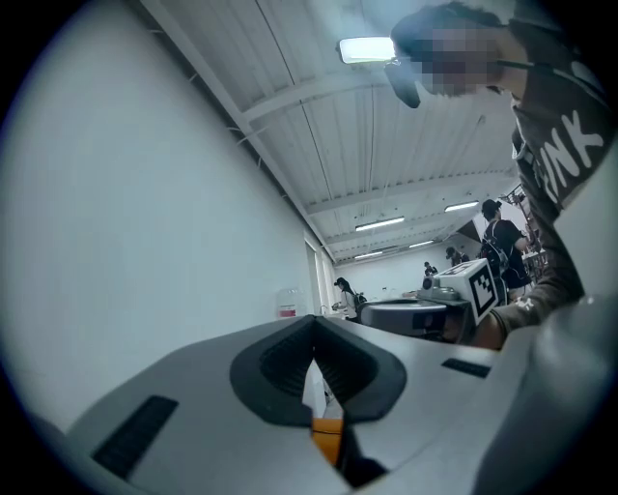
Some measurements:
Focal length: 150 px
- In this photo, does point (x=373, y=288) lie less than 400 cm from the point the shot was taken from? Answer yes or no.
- No
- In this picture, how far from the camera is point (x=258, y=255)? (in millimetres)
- Approximately 1294 mm
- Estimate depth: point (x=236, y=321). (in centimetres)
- Approximately 84.4 cm
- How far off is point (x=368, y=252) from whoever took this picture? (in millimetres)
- Approximately 4838 mm
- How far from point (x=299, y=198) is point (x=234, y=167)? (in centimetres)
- Approximately 149.0 cm
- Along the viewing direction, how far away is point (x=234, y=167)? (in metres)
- Approximately 1.129 m
